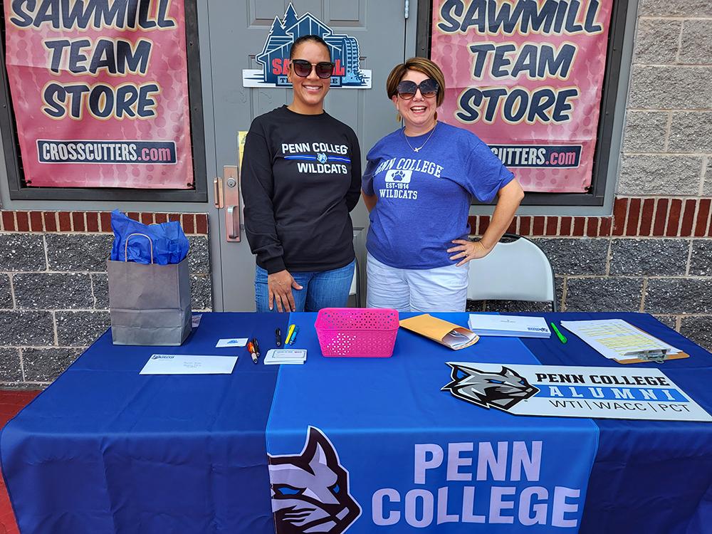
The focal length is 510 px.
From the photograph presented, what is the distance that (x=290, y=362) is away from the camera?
1.47 metres

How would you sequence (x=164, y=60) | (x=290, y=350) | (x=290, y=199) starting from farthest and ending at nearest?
(x=164, y=60) → (x=290, y=199) → (x=290, y=350)

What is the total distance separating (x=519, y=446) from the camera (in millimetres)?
1160

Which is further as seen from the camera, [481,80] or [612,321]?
[481,80]

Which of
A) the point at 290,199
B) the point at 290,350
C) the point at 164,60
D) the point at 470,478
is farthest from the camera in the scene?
the point at 164,60

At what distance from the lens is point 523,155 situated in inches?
114

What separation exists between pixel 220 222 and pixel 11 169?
1.23m

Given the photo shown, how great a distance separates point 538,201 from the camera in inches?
116

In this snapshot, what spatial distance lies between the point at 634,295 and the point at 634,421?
2025mm

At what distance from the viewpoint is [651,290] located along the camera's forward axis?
9.67 feet

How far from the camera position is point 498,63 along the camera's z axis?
2775 mm

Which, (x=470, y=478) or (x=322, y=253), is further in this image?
(x=322, y=253)

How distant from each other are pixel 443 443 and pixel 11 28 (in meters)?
3.10

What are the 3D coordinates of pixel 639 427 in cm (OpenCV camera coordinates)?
(65, 37, 117)

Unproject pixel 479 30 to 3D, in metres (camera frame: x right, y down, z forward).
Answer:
(0.66, -1.27, 2.74)

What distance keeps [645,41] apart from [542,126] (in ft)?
2.12

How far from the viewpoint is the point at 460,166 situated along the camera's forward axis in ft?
6.88

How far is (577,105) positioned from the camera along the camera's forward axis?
9.28ft

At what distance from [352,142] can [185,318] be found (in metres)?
1.09

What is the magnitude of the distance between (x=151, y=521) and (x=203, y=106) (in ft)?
7.38

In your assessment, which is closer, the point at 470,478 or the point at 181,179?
the point at 470,478

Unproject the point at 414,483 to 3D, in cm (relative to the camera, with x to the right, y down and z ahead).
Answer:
(14, 51, 119)

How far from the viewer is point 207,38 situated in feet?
9.04
